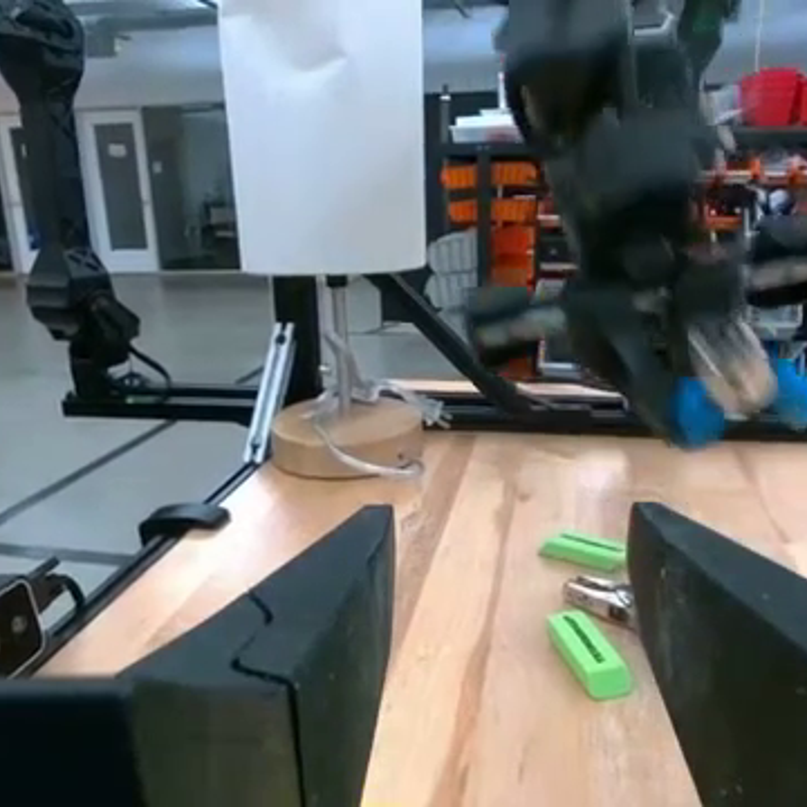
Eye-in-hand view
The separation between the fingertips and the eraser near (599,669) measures 27 cm.
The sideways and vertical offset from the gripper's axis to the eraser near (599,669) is 7 cm right and 19 cm down.
